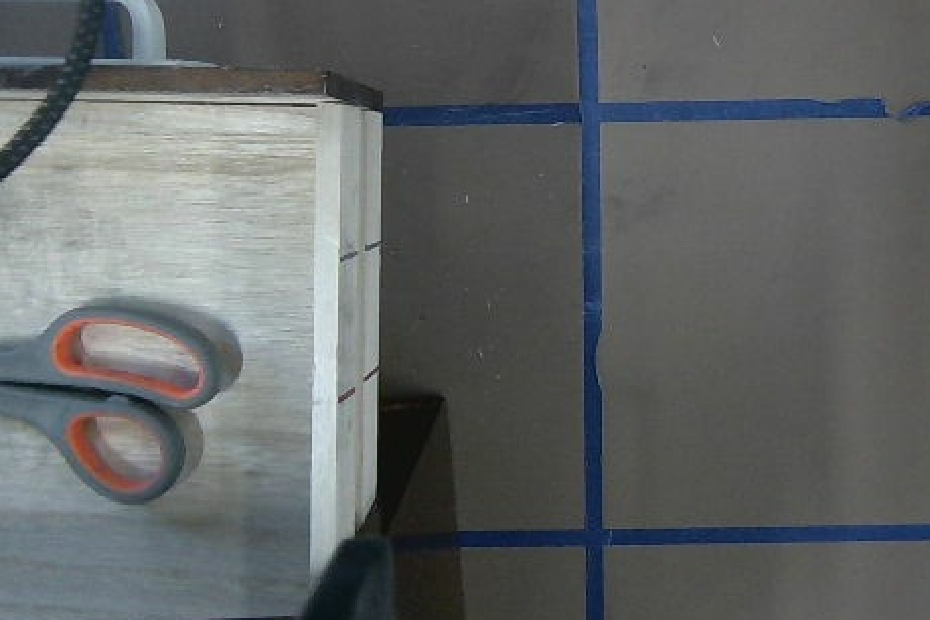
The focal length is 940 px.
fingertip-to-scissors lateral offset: 21 centimeters to the left.
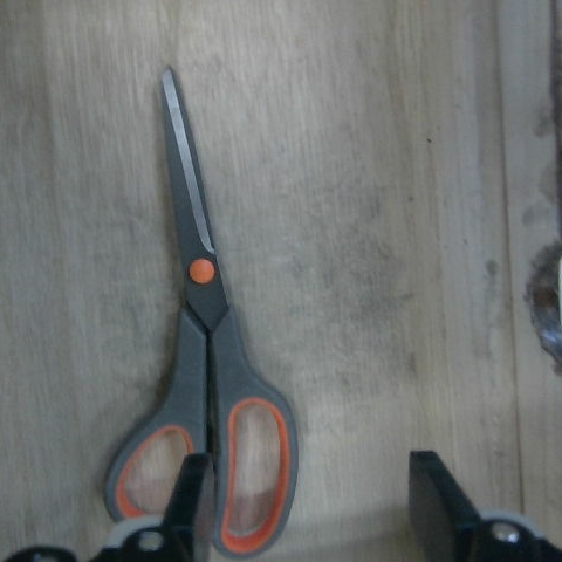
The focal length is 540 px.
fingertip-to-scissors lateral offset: 3 centimeters to the left.
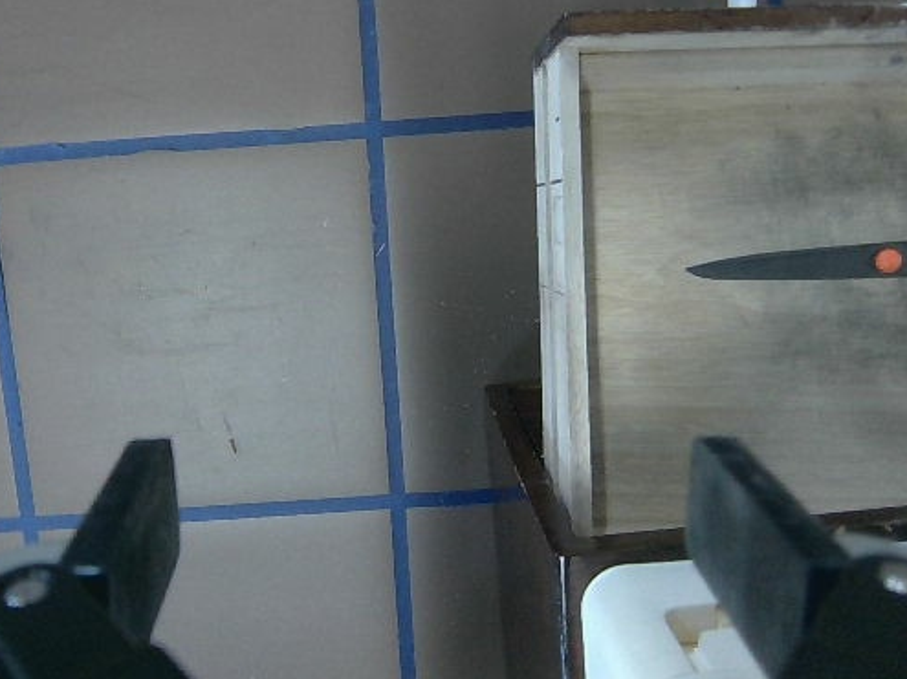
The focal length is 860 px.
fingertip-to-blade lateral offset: 19 centimeters to the right.
